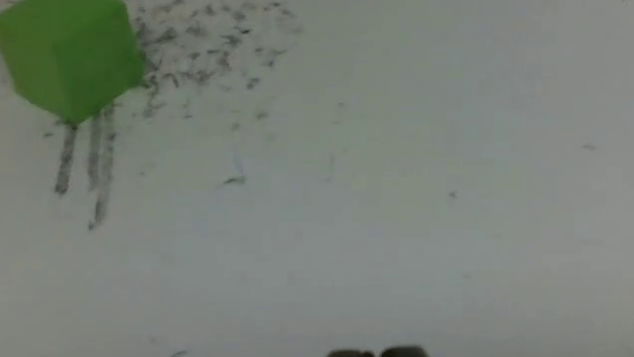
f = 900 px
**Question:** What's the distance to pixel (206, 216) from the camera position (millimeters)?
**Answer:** ~293 millimeters.

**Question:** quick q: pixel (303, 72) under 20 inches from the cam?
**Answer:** Yep.

